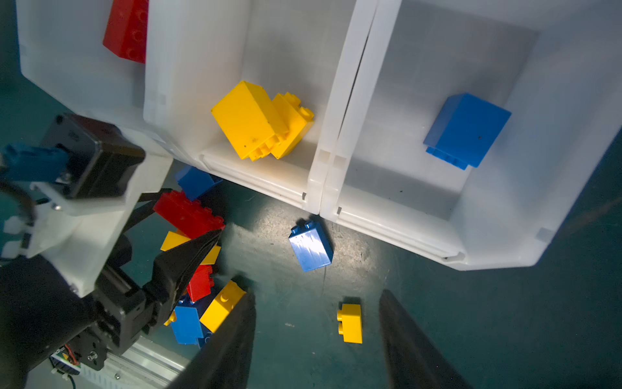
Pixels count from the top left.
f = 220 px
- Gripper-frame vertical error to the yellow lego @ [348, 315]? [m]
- The TCP, moving up or down in the gripper's own frame to center on the yellow lego @ [348, 315], needs to go 0.129 metres down.
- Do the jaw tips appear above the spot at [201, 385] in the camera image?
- Yes.
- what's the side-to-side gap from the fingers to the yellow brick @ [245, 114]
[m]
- 0.043 metres left to line up with the yellow brick @ [245, 114].
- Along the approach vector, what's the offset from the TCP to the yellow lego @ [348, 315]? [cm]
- Something like 8.0 centimetres.
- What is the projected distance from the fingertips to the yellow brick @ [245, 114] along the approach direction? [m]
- Close to 0.090 metres.
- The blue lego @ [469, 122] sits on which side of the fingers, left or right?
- Going by the photo, right.
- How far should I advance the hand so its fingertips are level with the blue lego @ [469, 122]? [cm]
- 8.6 centimetres along the approach axis.
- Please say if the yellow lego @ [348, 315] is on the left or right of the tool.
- Should be right.
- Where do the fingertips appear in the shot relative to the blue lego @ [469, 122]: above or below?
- In the shot, the fingertips are below the blue lego @ [469, 122].
